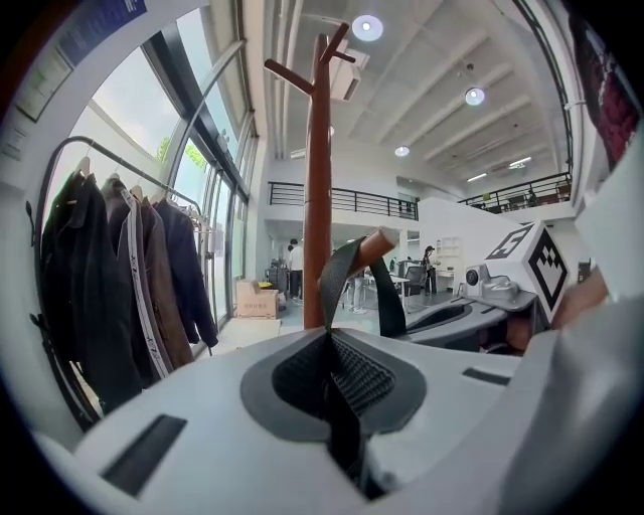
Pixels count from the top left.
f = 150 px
Is the camera more than 3 meters away from point x=407, y=170? Write 1 for yes and 0 for no. Answer: 1
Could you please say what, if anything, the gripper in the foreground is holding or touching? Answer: The gripper is touching a dark strap.
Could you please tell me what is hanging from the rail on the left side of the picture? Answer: Dark coats and jackets
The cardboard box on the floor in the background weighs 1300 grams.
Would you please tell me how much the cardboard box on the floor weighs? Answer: The cardboard box weighs 1300 grams.
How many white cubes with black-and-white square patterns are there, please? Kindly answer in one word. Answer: One
Do you think point x=411, y=222 or the peg at x=374, y=244 is closer to the camera? Answer: the peg at x=374, y=244
